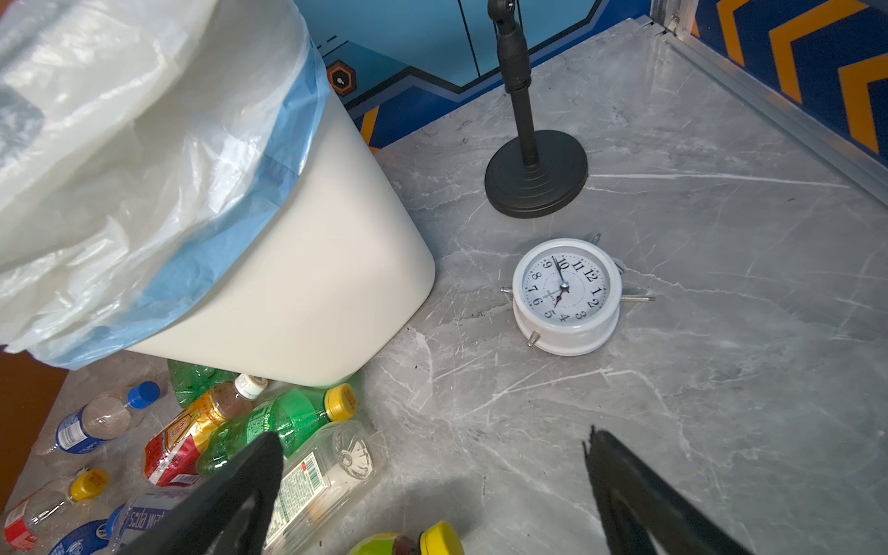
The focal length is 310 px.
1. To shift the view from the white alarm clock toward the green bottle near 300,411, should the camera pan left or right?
Left.
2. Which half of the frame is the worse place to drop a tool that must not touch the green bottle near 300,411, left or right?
Left.
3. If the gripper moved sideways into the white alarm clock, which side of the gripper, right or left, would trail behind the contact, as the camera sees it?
Left.
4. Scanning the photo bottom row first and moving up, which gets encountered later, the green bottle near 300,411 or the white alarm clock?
The white alarm clock.
